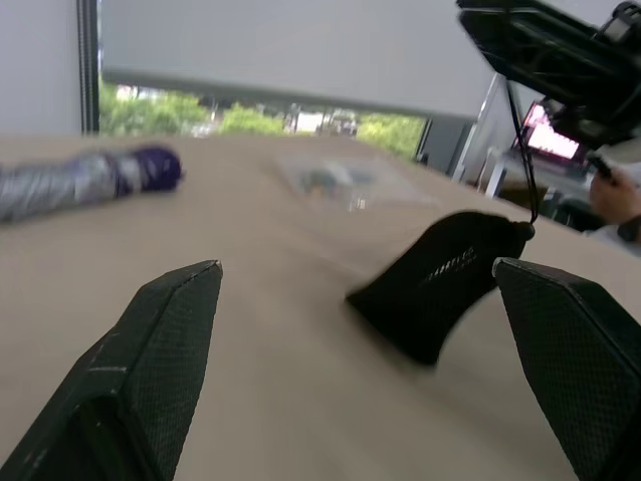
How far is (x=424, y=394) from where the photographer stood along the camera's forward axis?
9.25 inches

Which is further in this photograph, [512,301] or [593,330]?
[512,301]

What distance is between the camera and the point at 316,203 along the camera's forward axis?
49.2cm

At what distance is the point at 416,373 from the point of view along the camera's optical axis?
9.90 inches

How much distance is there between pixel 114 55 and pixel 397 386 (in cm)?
71.2

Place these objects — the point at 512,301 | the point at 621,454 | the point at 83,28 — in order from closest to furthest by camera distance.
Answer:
1. the point at 621,454
2. the point at 512,301
3. the point at 83,28

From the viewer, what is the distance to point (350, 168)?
0.624 meters

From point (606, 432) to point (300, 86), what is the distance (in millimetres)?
953

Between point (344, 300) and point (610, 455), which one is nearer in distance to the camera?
point (610, 455)

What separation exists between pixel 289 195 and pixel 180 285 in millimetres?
426

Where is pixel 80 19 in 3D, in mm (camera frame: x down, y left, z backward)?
(-346, 374, -613)

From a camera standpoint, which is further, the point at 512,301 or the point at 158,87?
the point at 158,87

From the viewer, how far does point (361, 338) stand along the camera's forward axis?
27.5cm

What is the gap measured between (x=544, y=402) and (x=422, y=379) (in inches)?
6.98

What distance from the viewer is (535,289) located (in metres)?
0.084

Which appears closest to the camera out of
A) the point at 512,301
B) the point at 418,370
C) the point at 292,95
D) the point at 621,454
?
the point at 621,454

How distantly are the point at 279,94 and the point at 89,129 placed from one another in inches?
15.73

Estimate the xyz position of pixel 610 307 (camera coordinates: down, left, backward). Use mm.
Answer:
(12, -51, -69)

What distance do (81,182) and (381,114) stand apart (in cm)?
91.8

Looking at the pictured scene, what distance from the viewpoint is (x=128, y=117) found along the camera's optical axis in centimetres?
76.4

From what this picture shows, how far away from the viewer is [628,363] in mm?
60

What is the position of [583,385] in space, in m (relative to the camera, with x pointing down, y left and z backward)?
(0.025, -0.046, -0.068)

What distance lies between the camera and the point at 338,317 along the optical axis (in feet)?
0.956
